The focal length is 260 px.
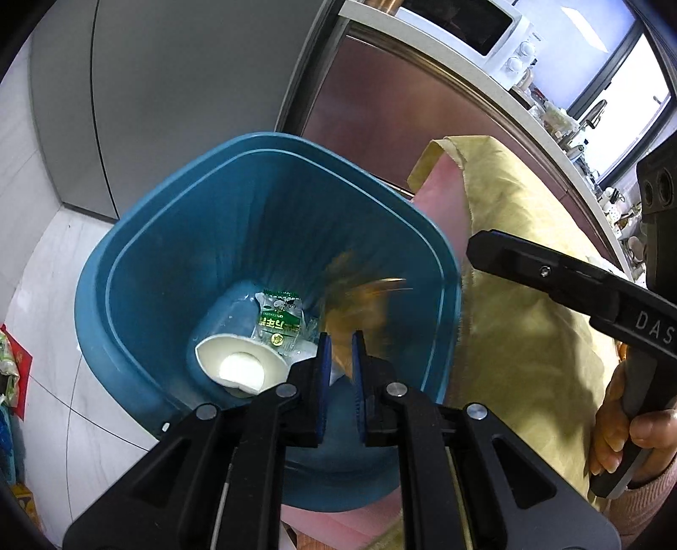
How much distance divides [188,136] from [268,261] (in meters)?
0.402

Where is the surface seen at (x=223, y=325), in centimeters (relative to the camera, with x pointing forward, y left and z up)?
(28.5, 14.1, -6.3)

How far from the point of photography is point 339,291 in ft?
0.835

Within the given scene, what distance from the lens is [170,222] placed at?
13.1 cm

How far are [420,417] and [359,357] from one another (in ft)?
0.128

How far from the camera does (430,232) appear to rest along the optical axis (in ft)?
0.606

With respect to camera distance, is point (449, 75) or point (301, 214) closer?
point (301, 214)

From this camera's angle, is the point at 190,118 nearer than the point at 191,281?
No

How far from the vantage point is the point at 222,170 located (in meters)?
0.153

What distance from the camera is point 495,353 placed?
0.398ft

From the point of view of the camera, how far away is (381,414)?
0.235ft

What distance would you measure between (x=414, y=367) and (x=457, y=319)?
41mm

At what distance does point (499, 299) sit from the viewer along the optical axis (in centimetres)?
14.0

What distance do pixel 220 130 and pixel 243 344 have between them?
0.434 metres

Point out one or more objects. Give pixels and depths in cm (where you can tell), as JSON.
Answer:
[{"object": "gold snack bag", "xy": [360, 305]}, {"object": "green-and-clear wrapper", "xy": [279, 321]}, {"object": "blue trash bin", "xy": [140, 262], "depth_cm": 11.5}, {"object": "microwave", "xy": [473, 30]}]

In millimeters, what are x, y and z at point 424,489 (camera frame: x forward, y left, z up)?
(39, -18, -47)

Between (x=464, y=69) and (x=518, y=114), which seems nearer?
(x=464, y=69)

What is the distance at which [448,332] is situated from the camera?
14.9 cm
